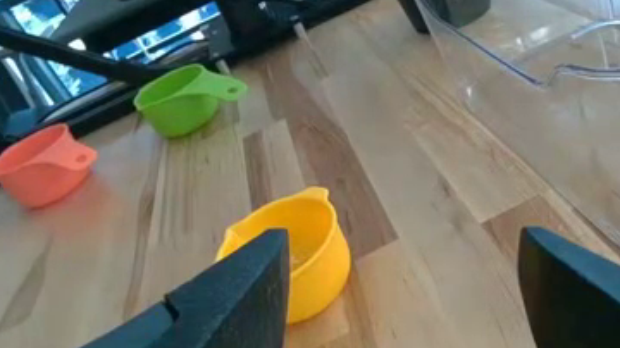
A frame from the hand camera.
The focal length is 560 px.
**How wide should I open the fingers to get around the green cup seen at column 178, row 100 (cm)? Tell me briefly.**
Somewhere near 9.6 centimeters.

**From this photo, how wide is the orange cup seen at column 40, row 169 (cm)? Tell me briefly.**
8.3 centimeters

